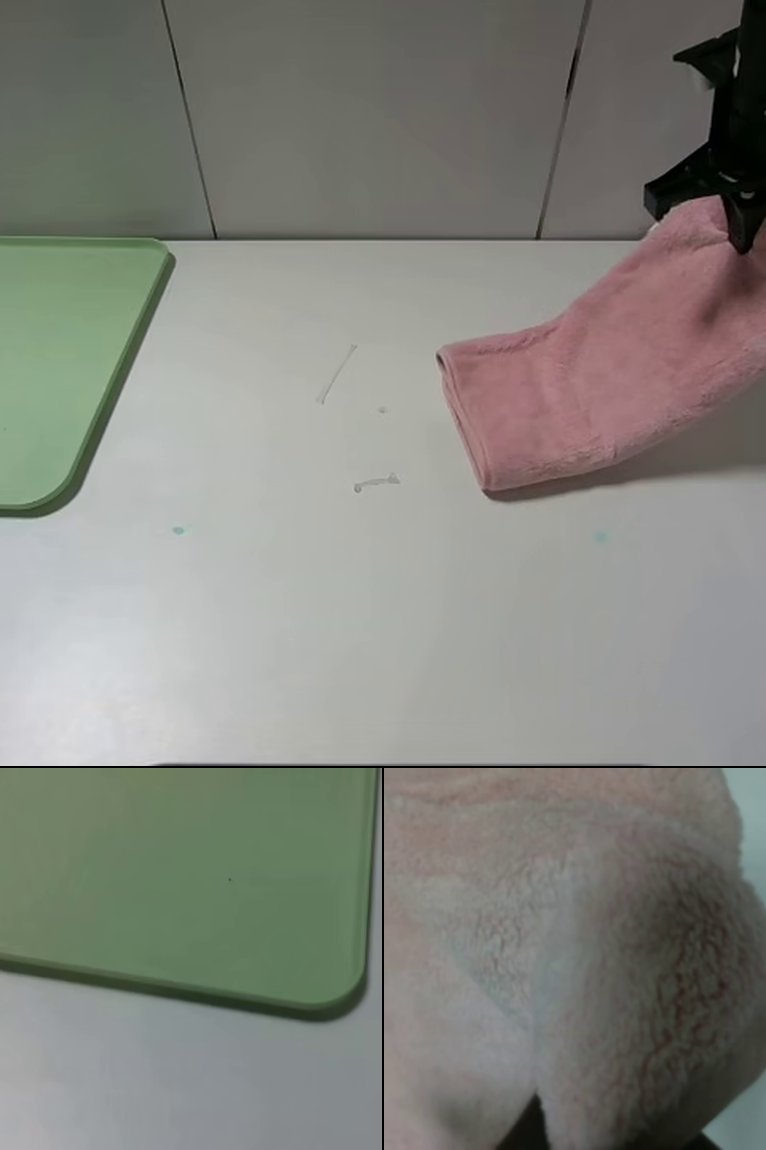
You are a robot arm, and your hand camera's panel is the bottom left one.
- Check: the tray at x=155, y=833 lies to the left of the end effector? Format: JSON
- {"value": true}
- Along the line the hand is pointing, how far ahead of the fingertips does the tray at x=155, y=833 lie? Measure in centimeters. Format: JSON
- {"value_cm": 35.8}
